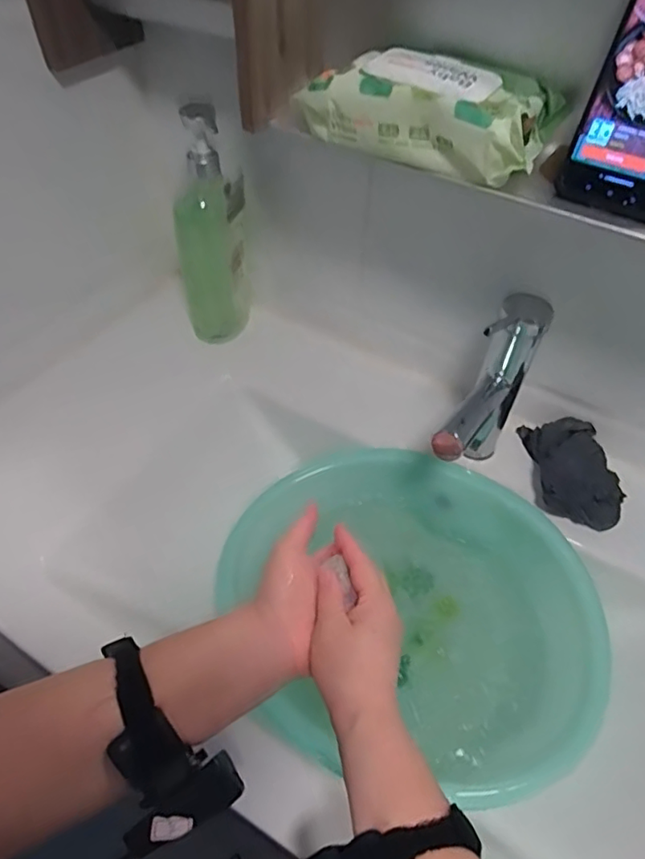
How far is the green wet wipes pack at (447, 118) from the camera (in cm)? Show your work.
Edges: (307, 83), (547, 143)
Physical span ≈ 19.4 cm
Span in pixels = √((547 - 307)² + (143 - 83)²) = 247 px
Focal length ≈ 560 px
Distance = focal length · physical span / span in pixels = 560 · 19.4 / 247 = 44.0 cm
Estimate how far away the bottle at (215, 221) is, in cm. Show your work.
Edges: (204, 102), (214, 343)
Physical span ≈ 29.4 cm
Span in pixels = √((214 - 204)² + (343 - 102)²) = 241 px
Distance = focal length · physical span / span in pixels = 560 · 29.4 / 241 = 68.3 cm
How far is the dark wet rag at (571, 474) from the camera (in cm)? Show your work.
Edges: (564, 417), (598, 531)
Physical span ≈ 13.2 cm
Span in pixels = √((598 - 564)² + (531 - 417)²) = 119 px
Distance = focal length · physical span / span in pixels = 560 · 13.2 / 119 = 62.1 cm
